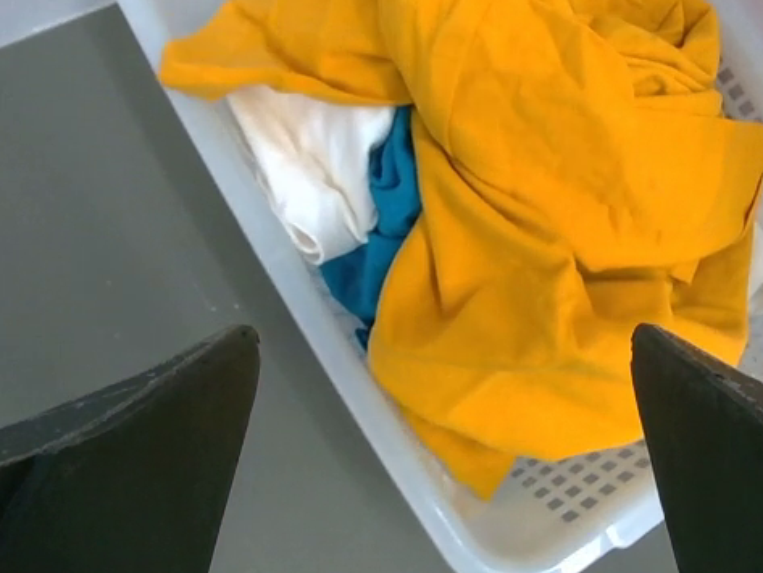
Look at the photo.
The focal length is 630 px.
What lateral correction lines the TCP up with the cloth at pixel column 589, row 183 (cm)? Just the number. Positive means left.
-5.1
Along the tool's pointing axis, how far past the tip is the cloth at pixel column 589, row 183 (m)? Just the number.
0.083
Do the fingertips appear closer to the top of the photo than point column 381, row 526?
yes
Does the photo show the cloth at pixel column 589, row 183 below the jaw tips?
no
